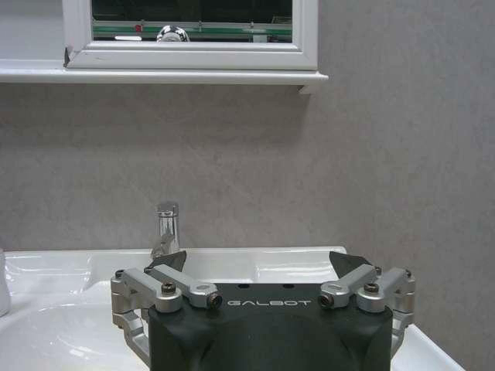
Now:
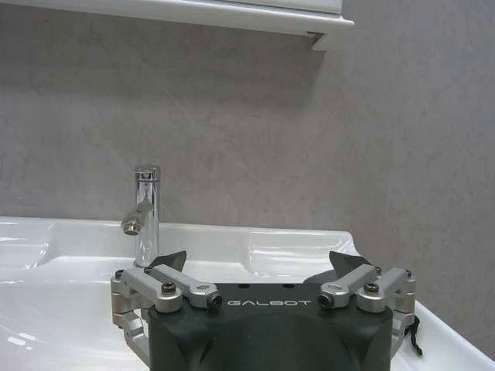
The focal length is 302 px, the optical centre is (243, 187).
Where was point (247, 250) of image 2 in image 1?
[255, 267]
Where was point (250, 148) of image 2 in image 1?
[252, 180]
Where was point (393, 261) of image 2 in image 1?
[386, 270]
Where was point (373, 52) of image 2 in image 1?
[352, 91]
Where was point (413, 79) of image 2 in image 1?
[389, 110]
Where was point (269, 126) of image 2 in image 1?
[267, 161]
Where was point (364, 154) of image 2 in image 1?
[352, 178]
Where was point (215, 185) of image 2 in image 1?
[224, 213]
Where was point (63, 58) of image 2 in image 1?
[94, 119]
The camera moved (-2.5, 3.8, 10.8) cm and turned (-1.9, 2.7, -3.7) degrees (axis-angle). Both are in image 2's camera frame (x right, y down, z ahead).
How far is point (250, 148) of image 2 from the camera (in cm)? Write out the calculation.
In image 1: (252, 180)
Lens distortion: small
Without the rotation = (252, 180) rotated by (1.9, -2.7, 3.7) degrees = (239, 170)
Parallax in y = 170 - 148 = 22 px
Pixels from centre = 170 - 187 = -17 px
Depth = (focal length · move down - pixels from centre · move ahead) / parallax = (302 · 3.8 - (-17) · 10.8) / 22 = (1147.6 - (-183.6)) / 22 = 1331.2 / 22 = 60.5 cm
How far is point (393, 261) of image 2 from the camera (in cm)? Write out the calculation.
In image 1: (386, 270)
Lens distortion: small
Without the rotation = (386, 270) rotated by (1.9, -2.7, 3.7) degrees = (363, 266)
Parallax in x = 363 - 393 = -30 px
Pixels from centre = 363 - 243 = 120 px
Depth = (focal length · move right - pixels from centre · move ahead) / parallax = (302 · (-2.5) - 120 · 10.8) / (-30) = (-755 - 1296) / (-30) = -2051 / (-30) = 68.4 cm
